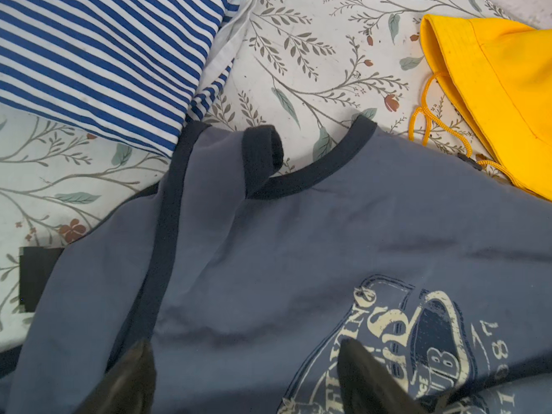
(1) After giving the photo a quarter turn to the right, is the gripper above or below the yellow hat @ (x=537, y=87)?
[a] below
[b] above
Solution: [b] above
(2) For the yellow hat @ (x=537, y=87) to switch to the other side of the gripper, must it move right or left in the camera's view?
[a] left
[b] right
Solution: [a] left
